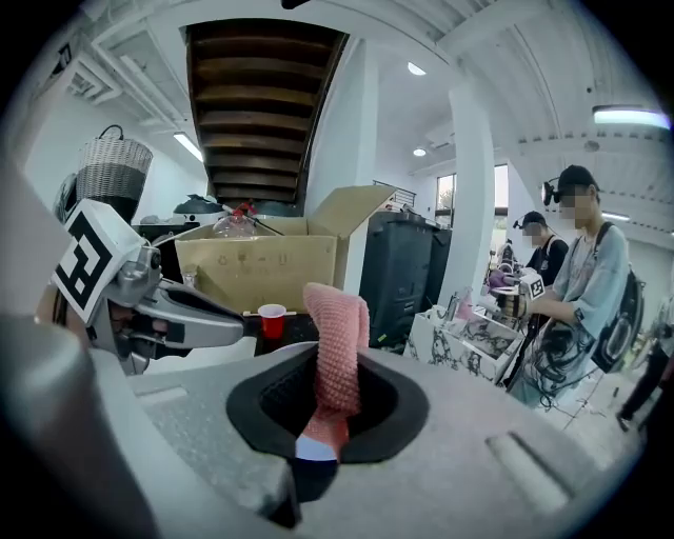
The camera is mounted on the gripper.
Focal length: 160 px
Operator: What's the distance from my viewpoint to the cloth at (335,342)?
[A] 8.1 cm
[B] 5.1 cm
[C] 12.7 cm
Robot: A
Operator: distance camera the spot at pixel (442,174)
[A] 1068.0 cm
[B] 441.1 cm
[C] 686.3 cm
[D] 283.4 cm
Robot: D
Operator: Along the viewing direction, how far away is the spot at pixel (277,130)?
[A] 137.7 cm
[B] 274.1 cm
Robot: A
